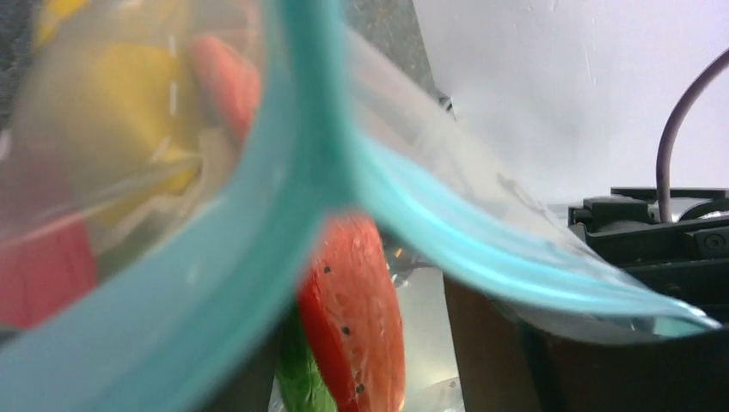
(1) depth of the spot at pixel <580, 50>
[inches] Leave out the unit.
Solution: 20.9
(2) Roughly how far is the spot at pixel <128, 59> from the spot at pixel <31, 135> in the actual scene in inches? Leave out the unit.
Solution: 2.7
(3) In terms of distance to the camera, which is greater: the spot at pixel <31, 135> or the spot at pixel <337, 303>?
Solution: spot at pixel <31, 135>
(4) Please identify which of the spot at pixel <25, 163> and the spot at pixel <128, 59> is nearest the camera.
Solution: spot at pixel <25, 163>
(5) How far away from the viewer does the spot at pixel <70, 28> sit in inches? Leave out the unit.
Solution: 8.5
